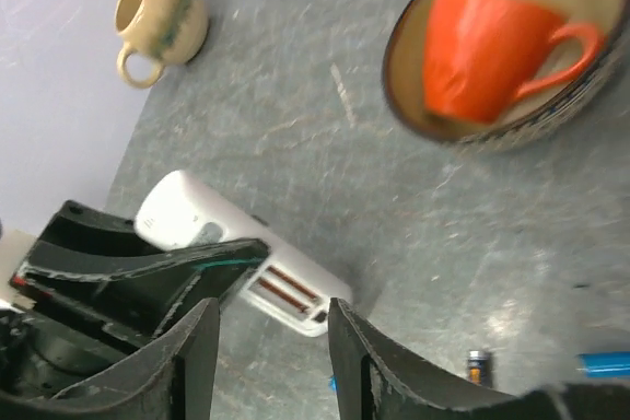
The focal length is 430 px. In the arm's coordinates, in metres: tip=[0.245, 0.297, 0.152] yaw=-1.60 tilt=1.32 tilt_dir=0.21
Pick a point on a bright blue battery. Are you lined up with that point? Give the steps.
Bright blue battery: at (599, 364)
Where the gripper would land if lowered straight down: (436, 346)
Gap right in the image: about 0.078 m
Gap up in the image: about -0.017 m
Image right, in the arm's axes = (cos(yaw), sin(yaw)) = (cos(-1.60), sin(-1.60)) = (-0.029, -1.000)
Image up, in the arm's axes = (-sin(yaw), cos(yaw)) = (1.000, -0.029)
Move = gap right * image right + gap up * image up = 0.078 * (-0.029, -1.000) + (-0.017) * (1.000, -0.029) = (-0.019, -0.078) m
Goal = tip + move = (0.245, 0.297) + (-0.019, -0.078) = (0.226, 0.219) m
Distance to move = sqrt((-0.019)^2 + (-0.078)^2) = 0.080 m
Lined up (within 0.02 m)? 0.080 >= 0.02, so no
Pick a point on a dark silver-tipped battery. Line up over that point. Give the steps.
Dark silver-tipped battery: at (480, 370)
Where the gripper would land if lowered straight down: (436, 346)
Gap right in the image: about 0.025 m
Gap up in the image: about -0.015 m
Image right, in the arm's axes = (cos(yaw), sin(yaw)) = (cos(-1.60), sin(-1.60)) = (-0.029, -1.000)
Image up, in the arm's axes = (-sin(yaw), cos(yaw)) = (1.000, -0.029)
Move = gap right * image right + gap up * image up = 0.025 * (-0.029, -1.000) + (-0.015) * (1.000, -0.029) = (-0.016, -0.025) m
Goal = tip + move = (0.245, 0.297) + (-0.016, -0.025) = (0.229, 0.272) m
Distance to move = sqrt((-0.016)^2 + (-0.025)^2) = 0.030 m
Lined up before the move (within 0.02 m)? 0.030 >= 0.02, so no
